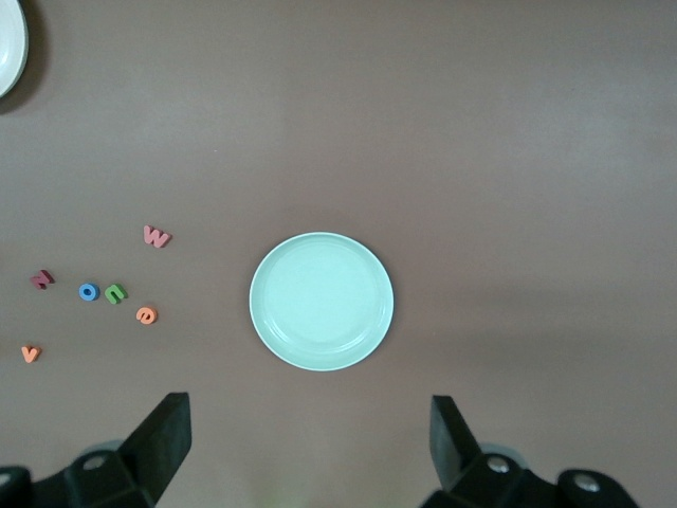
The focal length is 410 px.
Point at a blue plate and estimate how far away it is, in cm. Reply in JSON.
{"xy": [321, 293], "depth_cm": 58.0}
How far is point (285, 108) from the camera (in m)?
0.54
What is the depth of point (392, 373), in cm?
60.0
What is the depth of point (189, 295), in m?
0.59
